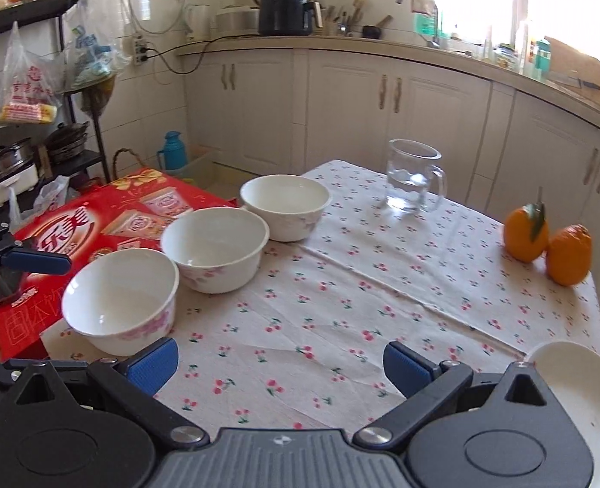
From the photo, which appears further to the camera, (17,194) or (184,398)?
(17,194)

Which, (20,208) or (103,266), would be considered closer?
(103,266)

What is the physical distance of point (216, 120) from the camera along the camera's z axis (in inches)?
65.46

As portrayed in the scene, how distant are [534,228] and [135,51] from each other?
5.789 feet

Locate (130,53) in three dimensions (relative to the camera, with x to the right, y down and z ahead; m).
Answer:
(-0.847, -1.007, 1.260)

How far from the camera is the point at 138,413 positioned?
5.8 cm

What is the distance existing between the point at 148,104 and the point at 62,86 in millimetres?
728

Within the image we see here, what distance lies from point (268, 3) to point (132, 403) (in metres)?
1.570

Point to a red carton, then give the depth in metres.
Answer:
(121, 218), 0.482 metres

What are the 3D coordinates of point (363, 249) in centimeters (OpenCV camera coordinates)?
(7.9, 0.7, 39.4)

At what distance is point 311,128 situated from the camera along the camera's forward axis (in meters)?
1.365

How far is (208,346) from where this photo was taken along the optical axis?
260 mm

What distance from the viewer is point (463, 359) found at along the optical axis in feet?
0.852

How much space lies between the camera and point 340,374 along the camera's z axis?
0.247 m

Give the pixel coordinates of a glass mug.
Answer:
(413, 179)

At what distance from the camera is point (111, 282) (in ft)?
0.884

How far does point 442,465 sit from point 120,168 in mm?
1801

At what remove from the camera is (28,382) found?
0.056 metres

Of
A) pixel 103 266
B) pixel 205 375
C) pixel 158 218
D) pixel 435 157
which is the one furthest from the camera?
pixel 158 218
